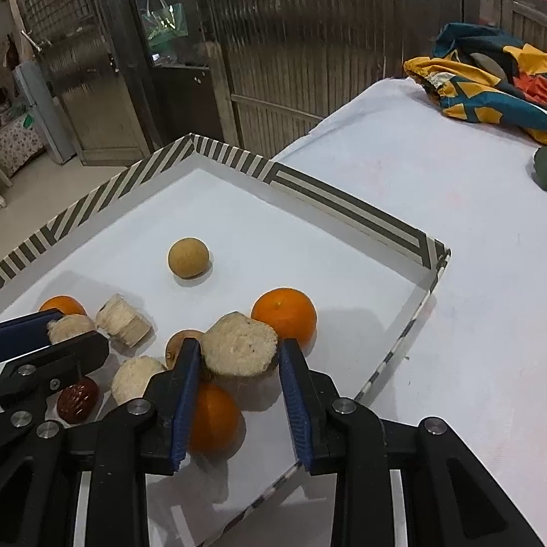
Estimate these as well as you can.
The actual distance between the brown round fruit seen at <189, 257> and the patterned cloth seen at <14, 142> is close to 324 cm.
